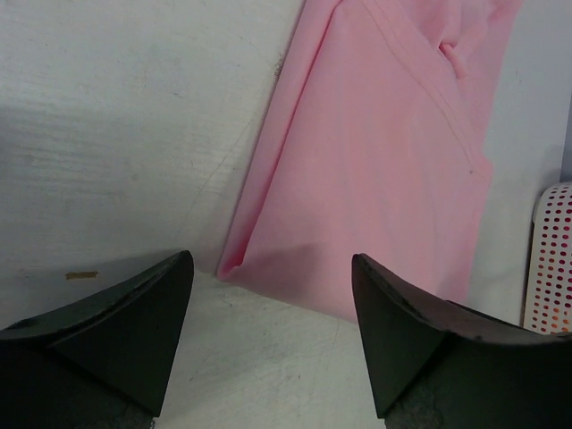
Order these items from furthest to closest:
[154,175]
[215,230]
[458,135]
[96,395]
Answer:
[458,135]
[215,230]
[154,175]
[96,395]

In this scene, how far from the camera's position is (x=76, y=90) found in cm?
11.8

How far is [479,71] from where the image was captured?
321mm

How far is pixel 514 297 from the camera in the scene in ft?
1.59

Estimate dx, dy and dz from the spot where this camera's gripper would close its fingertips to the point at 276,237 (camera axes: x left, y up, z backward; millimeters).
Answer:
(-1, 7, -33)

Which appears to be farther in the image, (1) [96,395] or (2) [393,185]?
(2) [393,185]

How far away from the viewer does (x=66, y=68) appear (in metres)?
0.12

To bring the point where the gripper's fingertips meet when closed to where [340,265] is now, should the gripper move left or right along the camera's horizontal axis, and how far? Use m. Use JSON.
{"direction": "right", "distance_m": 0.039}

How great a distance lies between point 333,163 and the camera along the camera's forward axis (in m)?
0.21

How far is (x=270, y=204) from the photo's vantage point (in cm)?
17.8

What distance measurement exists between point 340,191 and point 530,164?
1.270 ft

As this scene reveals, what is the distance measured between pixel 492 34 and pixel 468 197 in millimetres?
156

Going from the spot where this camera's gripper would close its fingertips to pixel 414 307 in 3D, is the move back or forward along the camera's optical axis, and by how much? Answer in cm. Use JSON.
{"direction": "back", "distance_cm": 6.2}

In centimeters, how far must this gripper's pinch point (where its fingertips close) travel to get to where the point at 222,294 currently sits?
3.5

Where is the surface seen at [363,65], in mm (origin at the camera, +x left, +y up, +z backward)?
(-48, 92, -212)

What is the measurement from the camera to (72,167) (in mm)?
120

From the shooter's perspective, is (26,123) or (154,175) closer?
(26,123)

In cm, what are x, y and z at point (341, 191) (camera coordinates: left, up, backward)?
(-3.5, 1.6, -21.4)

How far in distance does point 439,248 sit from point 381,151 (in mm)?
124

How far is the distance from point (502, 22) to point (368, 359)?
0.37 metres

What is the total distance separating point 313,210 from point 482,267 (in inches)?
11.20

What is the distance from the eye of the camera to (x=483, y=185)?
14.10 inches

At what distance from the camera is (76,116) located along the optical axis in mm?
119

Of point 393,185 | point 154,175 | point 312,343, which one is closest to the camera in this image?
point 154,175

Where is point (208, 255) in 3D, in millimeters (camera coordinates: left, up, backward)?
(34, -17, -159)

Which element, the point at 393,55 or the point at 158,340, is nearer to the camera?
the point at 158,340
